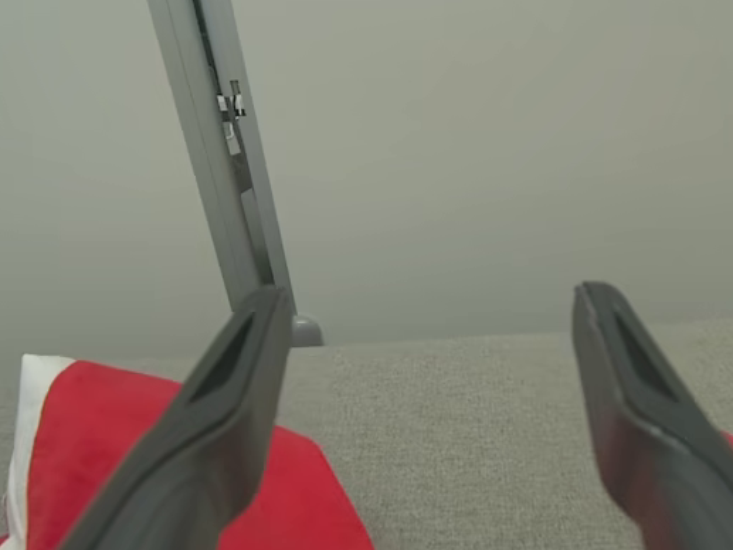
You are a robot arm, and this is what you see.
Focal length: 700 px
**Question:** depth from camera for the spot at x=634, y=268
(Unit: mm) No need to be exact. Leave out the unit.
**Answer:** 693

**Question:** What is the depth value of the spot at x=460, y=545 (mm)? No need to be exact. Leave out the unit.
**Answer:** 293

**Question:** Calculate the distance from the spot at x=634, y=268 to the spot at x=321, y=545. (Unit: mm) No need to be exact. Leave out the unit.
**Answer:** 534

